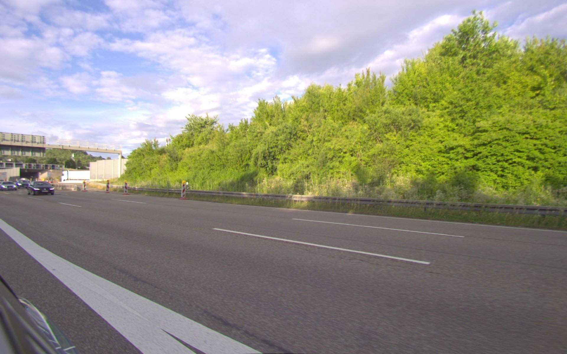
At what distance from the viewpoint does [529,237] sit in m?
7.83

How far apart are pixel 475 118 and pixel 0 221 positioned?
993 inches

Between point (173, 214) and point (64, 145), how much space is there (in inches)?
2102

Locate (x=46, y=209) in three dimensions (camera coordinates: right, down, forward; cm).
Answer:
(-1218, 169, 1542)

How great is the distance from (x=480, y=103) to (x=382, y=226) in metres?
16.0

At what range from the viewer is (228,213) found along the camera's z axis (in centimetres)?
1335

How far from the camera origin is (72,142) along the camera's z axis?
2142 inches

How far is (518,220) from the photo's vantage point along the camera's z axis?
10889 mm

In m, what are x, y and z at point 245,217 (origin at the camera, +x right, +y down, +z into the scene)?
(-1.31, 1.59, 11.50)

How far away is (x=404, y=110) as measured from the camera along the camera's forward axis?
71.1 ft

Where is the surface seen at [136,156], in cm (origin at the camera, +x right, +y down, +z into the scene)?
(-2526, -333, 5231)

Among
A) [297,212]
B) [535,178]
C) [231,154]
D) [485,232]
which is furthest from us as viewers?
[231,154]

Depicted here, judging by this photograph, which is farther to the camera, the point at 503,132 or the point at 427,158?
the point at 427,158

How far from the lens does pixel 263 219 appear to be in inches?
445

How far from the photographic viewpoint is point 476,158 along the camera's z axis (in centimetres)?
1714

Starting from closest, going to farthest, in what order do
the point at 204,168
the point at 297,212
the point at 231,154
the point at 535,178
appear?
the point at 297,212 < the point at 535,178 < the point at 231,154 < the point at 204,168

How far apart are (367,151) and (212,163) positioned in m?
16.7

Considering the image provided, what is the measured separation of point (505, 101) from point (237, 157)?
69.1ft

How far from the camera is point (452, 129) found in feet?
66.3

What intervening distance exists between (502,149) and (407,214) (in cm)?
744

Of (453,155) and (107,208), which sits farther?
(453,155)

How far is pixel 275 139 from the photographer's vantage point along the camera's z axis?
27431 mm

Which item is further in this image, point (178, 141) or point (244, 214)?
point (178, 141)
